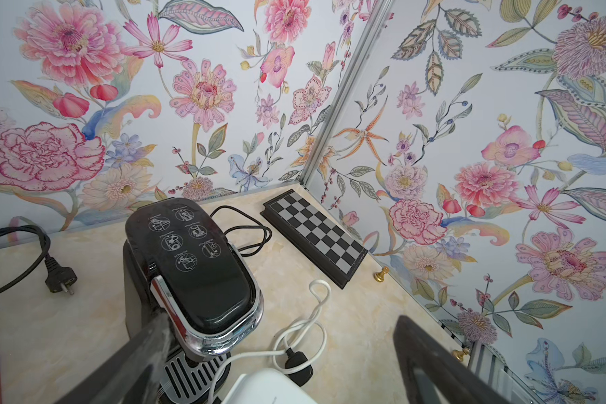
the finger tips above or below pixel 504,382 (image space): above
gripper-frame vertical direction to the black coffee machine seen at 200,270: down
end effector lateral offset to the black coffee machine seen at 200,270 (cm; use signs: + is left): +9.1
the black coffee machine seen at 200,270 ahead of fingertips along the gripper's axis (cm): 13.0
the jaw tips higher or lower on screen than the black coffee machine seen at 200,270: lower
